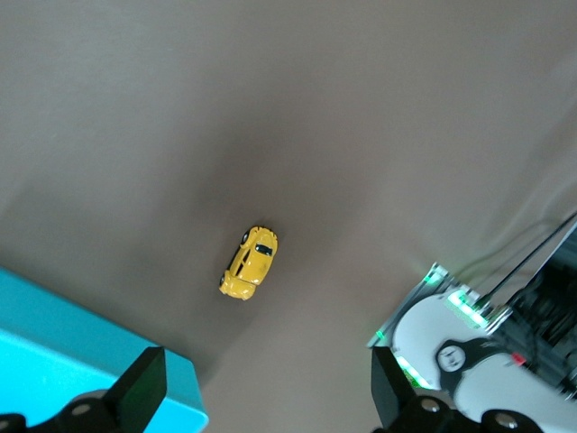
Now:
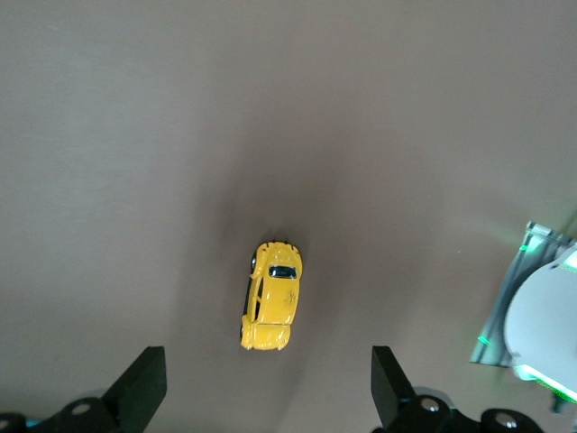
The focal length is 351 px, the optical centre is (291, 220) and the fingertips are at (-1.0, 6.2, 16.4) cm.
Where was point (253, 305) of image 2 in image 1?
[237, 265]
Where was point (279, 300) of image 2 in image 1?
[256, 267]
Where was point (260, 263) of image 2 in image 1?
[250, 239]
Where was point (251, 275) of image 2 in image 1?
[241, 245]
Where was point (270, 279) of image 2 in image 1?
[254, 252]
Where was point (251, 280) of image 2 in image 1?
[240, 249]
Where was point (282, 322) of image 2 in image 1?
[252, 282]
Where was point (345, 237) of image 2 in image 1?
[310, 238]
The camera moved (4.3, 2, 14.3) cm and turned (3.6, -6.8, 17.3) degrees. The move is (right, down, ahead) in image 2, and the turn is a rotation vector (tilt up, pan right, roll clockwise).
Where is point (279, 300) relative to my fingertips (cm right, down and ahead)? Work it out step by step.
Match in image 1: (256, 267)
Lens distortion: small
Without the rotation = (256, 267) rotated by (-3.6, 6.8, -17.3) degrees = (316, 291)
Parallax in x = 316 − 279 = 37 px
Pixels from centre = 316 − 291 = 25 px
Depth = (focal length × move right − pixels from centre × move ahead) ÷ parallax = (351 × 4.3 − 25 × 14.3) ÷ 37 = (1509.3 − 357.5) ÷ 37 = 1151.8 ÷ 37 = 31.1 cm
Right of the camera = (x − centre x) × depth ÷ focal length = (279 − 291) × 31.1 ÷ 351 = -1.1 cm
Down from the camera = (y − centre y) × depth ÷ focal length = (300 − 220) × 31.1 ÷ 351 = 7.1 cm
Offset = (right, down, depth) − fingertips = (-1.1, 7.1, 31.1) − (-1.0, 6.2, 16.4) = (-0.1, 0.9, 14.7) cm
If I closed now, would that point be between the fingertips? no
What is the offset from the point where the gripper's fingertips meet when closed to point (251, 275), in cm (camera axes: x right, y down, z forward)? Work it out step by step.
Match in image 1: (241, 245)
Lens distortion: small
Without the rotation = (241, 245) rotated by (-3.6, 6.8, -17.3) degrees = (295, 274)
Parallax in x = 295 − 251 = 44 px
Pixels from centre = 295 − 291 = 4 px
Depth = (focal length × move right − pixels from centre × move ahead) ÷ parallax = (351 × 4.3 − 4 × 14.3) ÷ 44 = (1509.3 − 57.2) ÷ 44 = 1452.1 ÷ 44 = 33.0 cm
Right of the camera = (x − centre x) × depth ÷ focal length = (251 − 291) × 33.0 ÷ 351 = -3.8 cm
Down from the camera = (y − centre y) × depth ÷ focal length = (275 − 220) × 33.0 ÷ 351 = 5.2 cm
Offset = (right, down, depth) − fingertips = (-3.8, 5.2, 33.0) − (-1.0, 6.2, 16.4) = (-2.8, -1.0, 16.6) cm
If I closed now, would that point be between the fingertips? no
